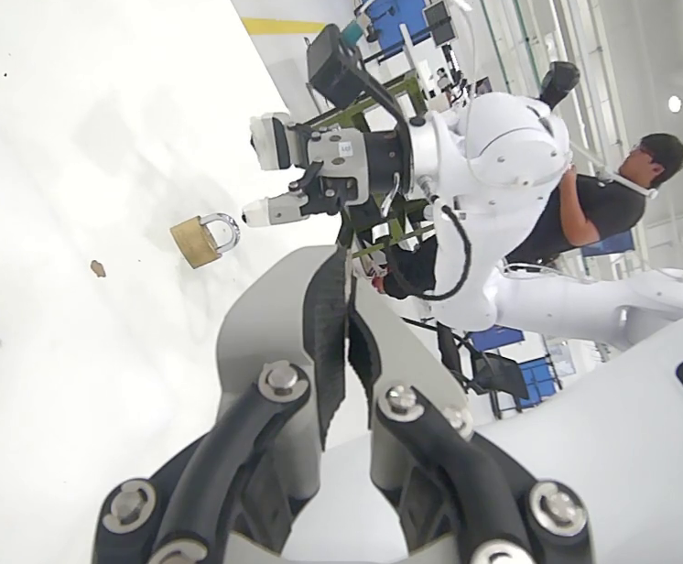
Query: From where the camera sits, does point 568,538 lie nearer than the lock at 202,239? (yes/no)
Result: yes
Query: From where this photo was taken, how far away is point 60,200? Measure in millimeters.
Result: The distance from the camera to point 60,200 is 318 millimeters.
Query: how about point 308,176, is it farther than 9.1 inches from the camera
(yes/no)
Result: yes
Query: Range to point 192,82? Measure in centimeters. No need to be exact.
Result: From the viewpoint of this photo, point 192,82 is 53 centimeters away.
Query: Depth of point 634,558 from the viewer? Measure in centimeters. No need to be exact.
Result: From the lens, point 634,558 is about 33 centimeters away.
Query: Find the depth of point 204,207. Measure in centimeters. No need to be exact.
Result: Along the camera's viewing axis, point 204,207 is 48 centimeters out.
